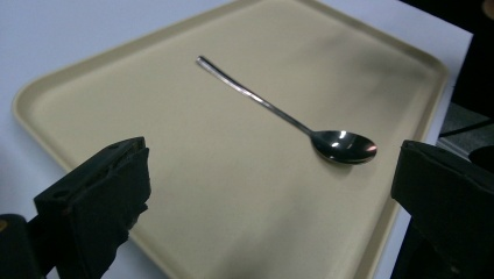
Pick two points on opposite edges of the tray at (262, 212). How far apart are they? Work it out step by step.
True size: about 30.4 cm
Edges: (38, 141), (423, 137)
Size in pixels = sqrt((423 - 38)^2 + (141 - 137)^2) = 385 px
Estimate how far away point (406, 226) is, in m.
0.178
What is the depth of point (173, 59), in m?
0.251
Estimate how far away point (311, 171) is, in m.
0.195
